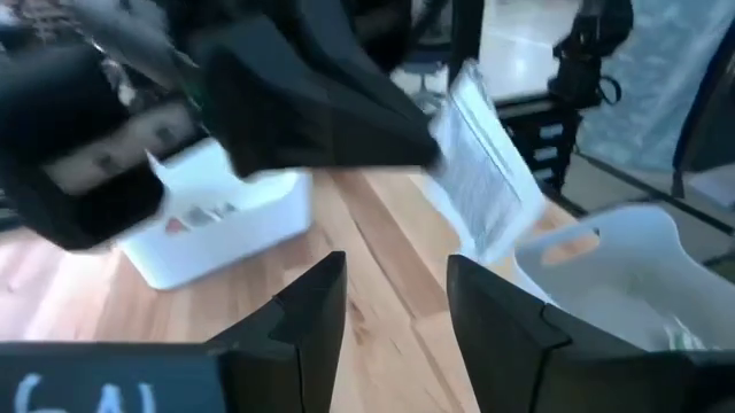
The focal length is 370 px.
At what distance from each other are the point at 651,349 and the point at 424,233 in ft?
0.699

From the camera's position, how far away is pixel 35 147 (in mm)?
106

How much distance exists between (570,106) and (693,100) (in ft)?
4.863

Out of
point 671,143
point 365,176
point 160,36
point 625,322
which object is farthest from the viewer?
point 671,143

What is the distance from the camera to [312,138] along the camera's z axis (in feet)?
0.442

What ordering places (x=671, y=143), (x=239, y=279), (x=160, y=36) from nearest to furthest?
(x=160, y=36), (x=239, y=279), (x=671, y=143)

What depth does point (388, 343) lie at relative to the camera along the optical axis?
290mm

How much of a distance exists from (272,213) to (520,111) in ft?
1.549

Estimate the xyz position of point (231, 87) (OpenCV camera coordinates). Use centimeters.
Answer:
(-4.6, -4.1, 12.4)

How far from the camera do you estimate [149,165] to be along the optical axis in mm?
142

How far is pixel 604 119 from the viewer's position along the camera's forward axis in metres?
1.949

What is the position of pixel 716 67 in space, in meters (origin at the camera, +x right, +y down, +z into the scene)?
(1.423, -0.588, 1.516)

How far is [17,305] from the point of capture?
1.146ft

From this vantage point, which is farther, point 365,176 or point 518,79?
point 518,79

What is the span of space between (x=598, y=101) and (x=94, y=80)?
2.416 feet

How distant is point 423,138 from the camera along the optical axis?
0.116 m

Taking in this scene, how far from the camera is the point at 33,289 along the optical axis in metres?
0.366

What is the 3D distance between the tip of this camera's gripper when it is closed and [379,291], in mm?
233

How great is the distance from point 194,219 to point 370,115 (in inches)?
14.19

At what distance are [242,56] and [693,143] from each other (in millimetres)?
2184

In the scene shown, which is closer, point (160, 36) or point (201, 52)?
point (201, 52)

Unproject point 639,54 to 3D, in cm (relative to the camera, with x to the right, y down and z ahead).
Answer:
(125.4, -72.6, 171.3)

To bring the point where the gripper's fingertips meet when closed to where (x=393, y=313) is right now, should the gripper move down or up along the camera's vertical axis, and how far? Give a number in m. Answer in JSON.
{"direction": "down", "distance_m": 0.069}

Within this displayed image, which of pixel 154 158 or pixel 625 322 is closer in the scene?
pixel 154 158

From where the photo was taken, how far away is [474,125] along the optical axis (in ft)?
0.315

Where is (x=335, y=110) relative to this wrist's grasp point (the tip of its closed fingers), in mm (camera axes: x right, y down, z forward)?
(-21, -51, 11)

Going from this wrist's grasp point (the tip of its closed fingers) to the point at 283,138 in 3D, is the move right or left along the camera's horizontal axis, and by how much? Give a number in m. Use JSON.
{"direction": "left", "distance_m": 0.043}
